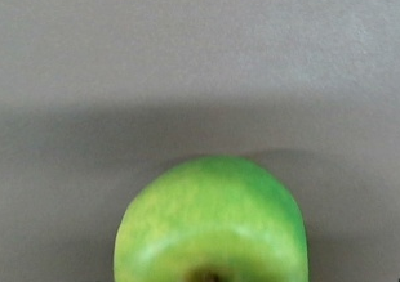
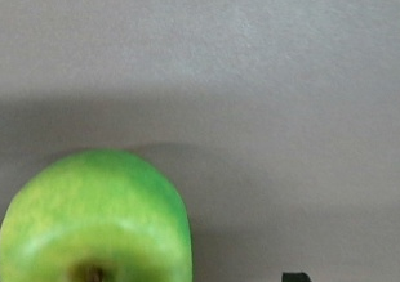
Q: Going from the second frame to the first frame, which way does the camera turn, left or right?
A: left
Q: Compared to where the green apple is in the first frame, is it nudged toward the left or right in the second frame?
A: left
